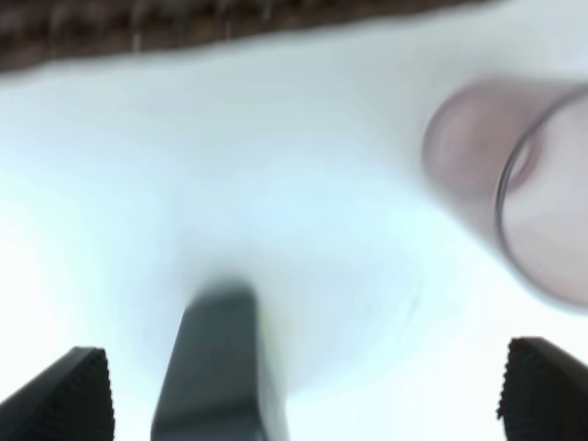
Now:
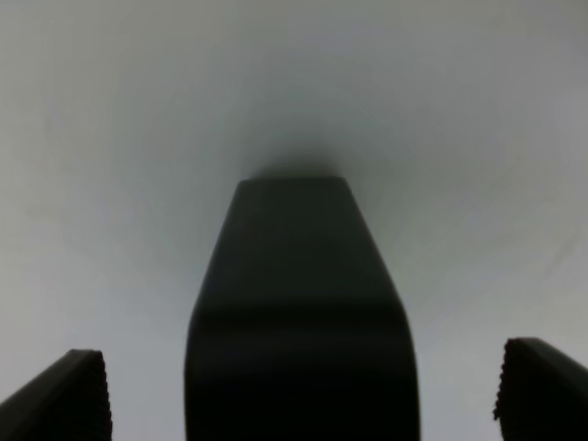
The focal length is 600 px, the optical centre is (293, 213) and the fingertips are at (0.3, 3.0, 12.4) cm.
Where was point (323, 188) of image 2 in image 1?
[237, 308]
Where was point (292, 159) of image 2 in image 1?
[219, 278]
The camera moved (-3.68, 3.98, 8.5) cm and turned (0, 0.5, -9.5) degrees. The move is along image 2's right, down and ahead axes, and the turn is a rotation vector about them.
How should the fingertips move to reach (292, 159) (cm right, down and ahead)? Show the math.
In image 1: (219, 278)
Lens distortion: small
Corrected for the turn = (219, 278) rotated by (0, -0.5, 9.5) degrees = (204, 265)
Disparity in y = 265 − 159 = 106 px
Pixels from centre = 265 − 213 = 52 px
Depth = (focal length × move down − pixels from centre × move ahead) ÷ disparity = (600 × 3.98 − 52 × 8.5) ÷ 106 = (2388 − 442) ÷ 106 = 1946 ÷ 106 = 18.4 cm
Right of the camera = (x − centre x) × depth ÷ focal length = (292 − 293) × 18.4 ÷ 600 = 0.0 cm
Down from the camera = (y − centre y) × depth ÷ focal length = (159 − 213) × 18.4 ÷ 600 = -1.7 cm
From the fingertips = (right, down, depth) − fingertips = (0.0, -1.7, 18.4) − (0.3, 3.0, 12.4) = (-0.3, -4.7, 6.0) cm
If I closed now, would that point be between the fingertips? no
